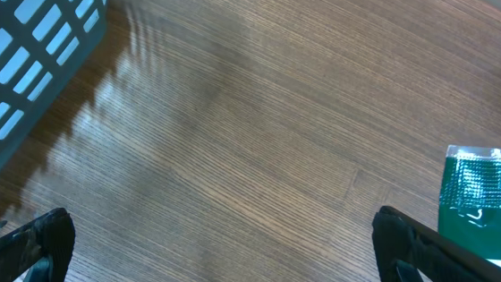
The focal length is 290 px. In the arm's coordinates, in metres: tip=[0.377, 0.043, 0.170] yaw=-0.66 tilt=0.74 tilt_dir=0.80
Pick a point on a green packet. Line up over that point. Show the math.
Green packet: at (473, 224)
Spot straight below the gripper: (202, 211)
Error right in the picture ~ 0.272 m
Error up in the picture ~ -0.010 m
Picture right, in the arm's axes = (cos(yaw), sin(yaw)) = (cos(-0.66), sin(-0.66)) = (0.790, -0.613)
Picture up, in the arm's axes = (-sin(yaw), cos(yaw)) = (0.613, 0.790)
Move = error right * picture right + error up * picture up = 0.272 * (0.790, -0.613) + (-0.010) * (0.613, 0.790) = (0.209, -0.175) m
Target = tip + move = (0.377, 0.043) + (0.209, -0.175) = (0.586, -0.132) m
Length of the move = sqrt(0.209**2 + (-0.175)**2) = 0.273 m
Lined up before the move (within 0.02 m)? 0.273 >= 0.02, so no
